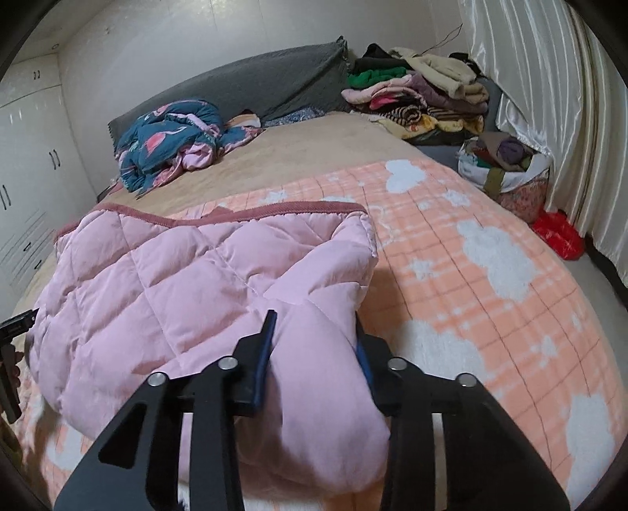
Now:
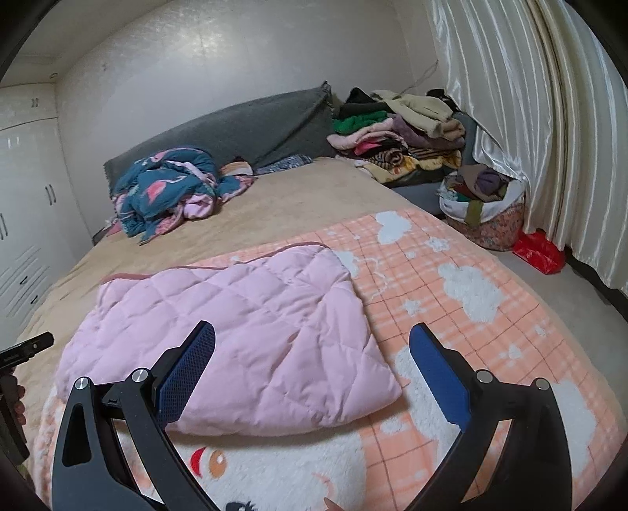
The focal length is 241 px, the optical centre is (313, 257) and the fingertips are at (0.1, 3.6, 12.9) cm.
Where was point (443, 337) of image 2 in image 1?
[460, 314]
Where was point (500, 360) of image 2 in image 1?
[531, 355]
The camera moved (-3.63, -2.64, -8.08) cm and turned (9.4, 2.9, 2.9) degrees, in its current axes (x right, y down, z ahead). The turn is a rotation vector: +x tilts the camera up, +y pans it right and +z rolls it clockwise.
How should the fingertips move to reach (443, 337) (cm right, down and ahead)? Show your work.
In image 1: (460, 314)
Lens distortion: too large to triangulate
Estimated depth ≈ 27.7 cm
Right of the camera ≈ 17.5 cm
Down from the camera ≈ 10.8 cm
Offset = (right, down, depth) - fingertips = (17.5, 10.8, 27.7) - (0.1, 3.6, 12.9) = (17.4, 7.2, 14.8) cm
Between the fingers? no
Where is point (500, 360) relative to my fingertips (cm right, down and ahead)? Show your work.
In image 1: (531, 355)
Lens distortion: too large to triangulate
Estimated depth ≈ 21.2 cm
Right of the camera ≈ 23.4 cm
Down from the camera ≈ 12.8 cm
Offset = (right, down, depth) - fingertips = (23.4, 12.8, 21.2) - (0.1, 3.6, 12.9) = (23.3, 9.2, 8.3) cm
Between the fingers? no
